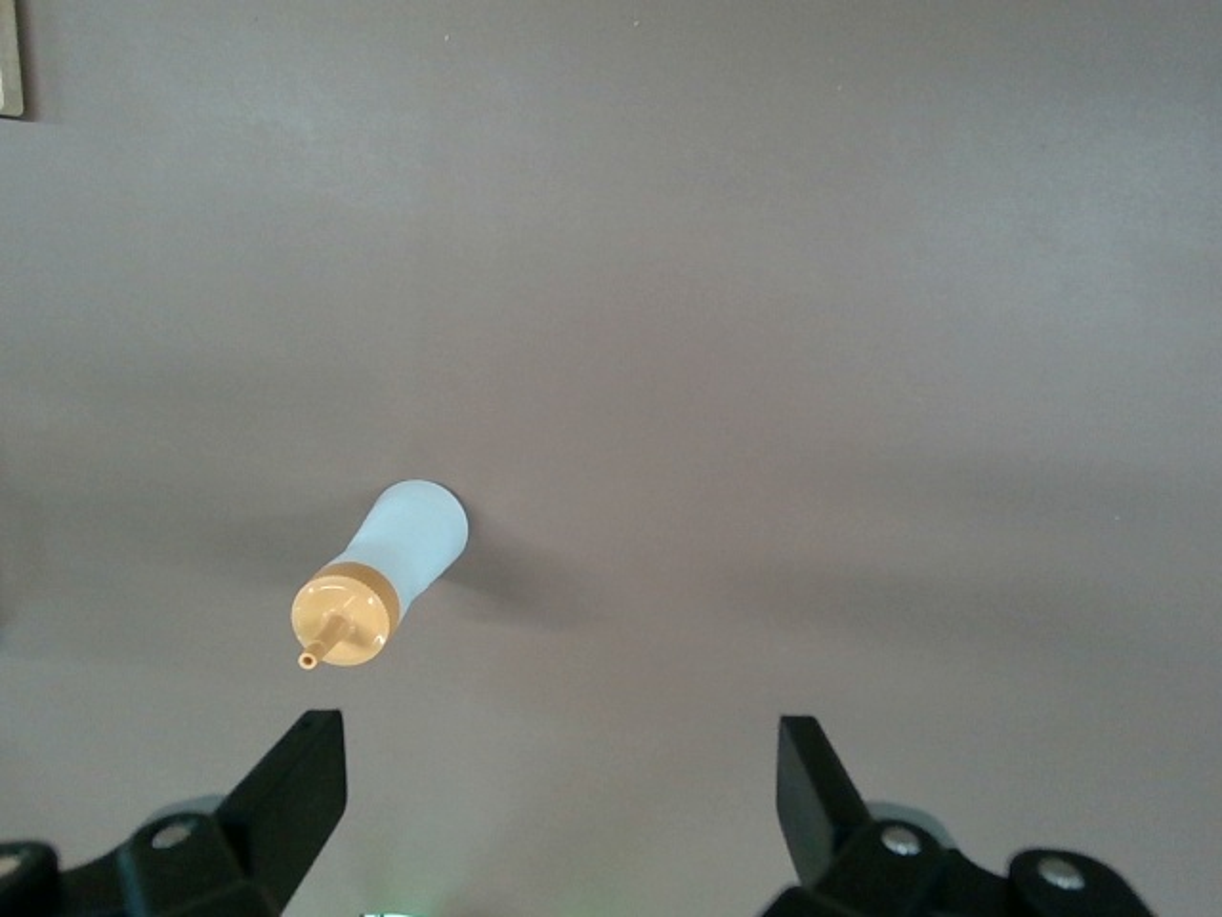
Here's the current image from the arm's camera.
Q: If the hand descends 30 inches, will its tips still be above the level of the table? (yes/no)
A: No
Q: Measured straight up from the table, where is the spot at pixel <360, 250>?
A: Its height is 0.0 inches.
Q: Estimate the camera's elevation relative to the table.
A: It's 19.8 inches up.
